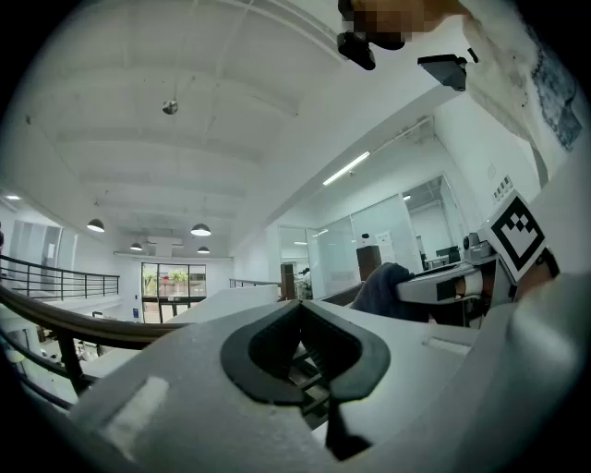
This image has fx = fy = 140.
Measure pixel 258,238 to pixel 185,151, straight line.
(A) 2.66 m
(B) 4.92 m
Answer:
(A)
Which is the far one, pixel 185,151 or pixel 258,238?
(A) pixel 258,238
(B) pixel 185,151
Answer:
(A)
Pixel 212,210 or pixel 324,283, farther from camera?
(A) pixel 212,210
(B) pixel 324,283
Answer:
(A)
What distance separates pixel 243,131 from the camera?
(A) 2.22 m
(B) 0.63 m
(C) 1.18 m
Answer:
(A)
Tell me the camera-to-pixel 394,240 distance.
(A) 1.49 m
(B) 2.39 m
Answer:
(B)
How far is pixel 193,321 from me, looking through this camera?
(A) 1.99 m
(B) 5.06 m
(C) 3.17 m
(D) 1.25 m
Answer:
(D)
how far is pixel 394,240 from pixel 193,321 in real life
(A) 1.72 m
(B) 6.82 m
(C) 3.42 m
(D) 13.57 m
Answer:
(C)
